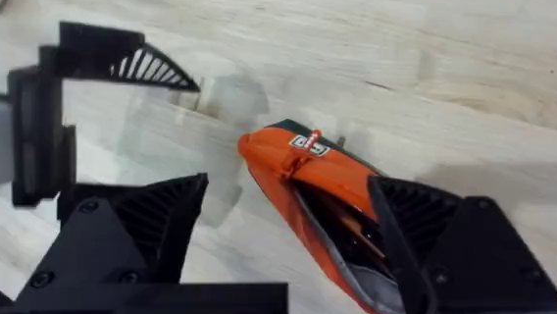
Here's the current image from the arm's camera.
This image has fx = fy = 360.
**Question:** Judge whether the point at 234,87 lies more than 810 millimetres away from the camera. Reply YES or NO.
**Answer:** NO

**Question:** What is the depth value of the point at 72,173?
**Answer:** 30 centimetres

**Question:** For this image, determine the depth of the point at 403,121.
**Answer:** 37 centimetres

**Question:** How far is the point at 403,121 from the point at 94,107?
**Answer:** 42 centimetres

